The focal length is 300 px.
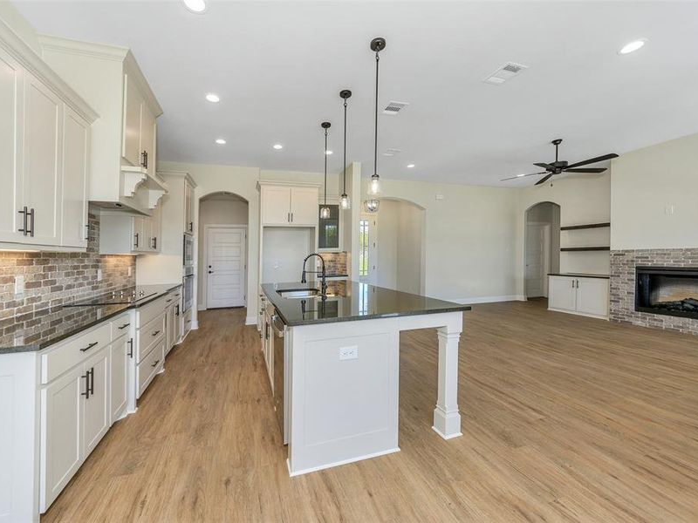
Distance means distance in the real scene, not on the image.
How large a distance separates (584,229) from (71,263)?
896cm

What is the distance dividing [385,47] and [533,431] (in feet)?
10.3

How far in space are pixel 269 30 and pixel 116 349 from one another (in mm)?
2614

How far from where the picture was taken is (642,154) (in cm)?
543

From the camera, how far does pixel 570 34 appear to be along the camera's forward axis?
2394 mm

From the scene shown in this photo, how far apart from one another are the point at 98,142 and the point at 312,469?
9.35 ft

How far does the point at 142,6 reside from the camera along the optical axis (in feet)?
6.37

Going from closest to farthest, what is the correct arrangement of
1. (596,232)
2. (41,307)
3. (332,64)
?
(41,307) → (332,64) → (596,232)

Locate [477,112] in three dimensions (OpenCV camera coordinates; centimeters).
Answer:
(154, -180, 374)

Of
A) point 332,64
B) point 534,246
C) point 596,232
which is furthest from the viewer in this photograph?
point 534,246

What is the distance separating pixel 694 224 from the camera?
4.89 m

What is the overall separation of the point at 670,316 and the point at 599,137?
3232 millimetres

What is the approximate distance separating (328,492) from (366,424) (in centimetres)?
43

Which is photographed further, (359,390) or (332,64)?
(332,64)

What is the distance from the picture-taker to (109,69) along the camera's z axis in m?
2.30

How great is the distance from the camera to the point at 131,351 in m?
2.37

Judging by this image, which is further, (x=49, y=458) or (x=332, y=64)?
(x=332, y=64)

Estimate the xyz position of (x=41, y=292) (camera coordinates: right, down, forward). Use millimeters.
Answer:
(-2254, 226, 2072)

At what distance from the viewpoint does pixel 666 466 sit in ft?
6.40

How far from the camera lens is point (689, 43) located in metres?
2.57

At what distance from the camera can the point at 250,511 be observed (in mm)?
1500

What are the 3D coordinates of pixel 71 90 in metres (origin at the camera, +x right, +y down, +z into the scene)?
(-1.88, -1.16, 1.93)

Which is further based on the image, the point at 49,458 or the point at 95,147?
the point at 95,147
